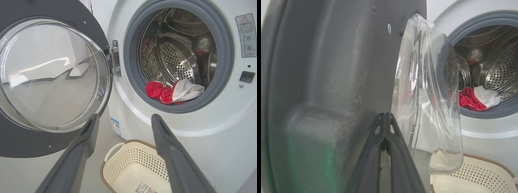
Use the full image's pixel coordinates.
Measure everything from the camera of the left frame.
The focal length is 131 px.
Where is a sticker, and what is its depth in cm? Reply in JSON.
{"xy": [246, 35], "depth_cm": 23.8}
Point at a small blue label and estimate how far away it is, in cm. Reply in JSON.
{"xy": [116, 126], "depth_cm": 72.7}
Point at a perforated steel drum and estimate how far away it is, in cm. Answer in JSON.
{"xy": [177, 53], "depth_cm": 69.7}
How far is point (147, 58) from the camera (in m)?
0.704
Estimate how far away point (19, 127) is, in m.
0.307
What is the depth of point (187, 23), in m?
0.582
